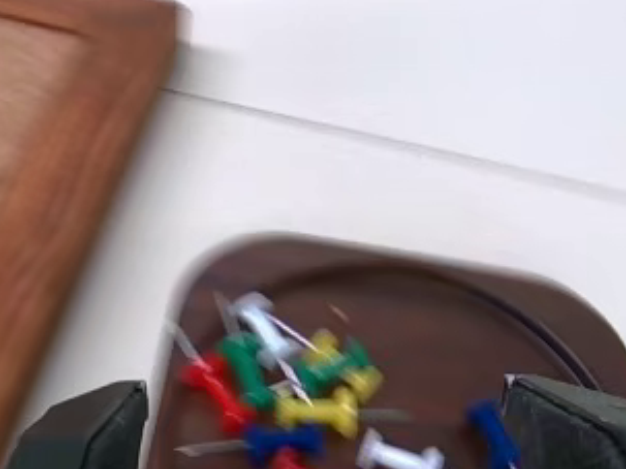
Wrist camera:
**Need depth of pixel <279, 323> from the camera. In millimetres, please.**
Roughly 155 millimetres.

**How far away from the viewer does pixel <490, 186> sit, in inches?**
About 8.1 inches.

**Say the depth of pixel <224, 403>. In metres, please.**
Close to 0.142 metres.

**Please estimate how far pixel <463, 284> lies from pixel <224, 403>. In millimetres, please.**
About 59 millimetres, straight-line.

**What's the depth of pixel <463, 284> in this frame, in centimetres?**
About 17.1 centimetres.

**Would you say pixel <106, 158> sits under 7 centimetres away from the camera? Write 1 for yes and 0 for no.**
0

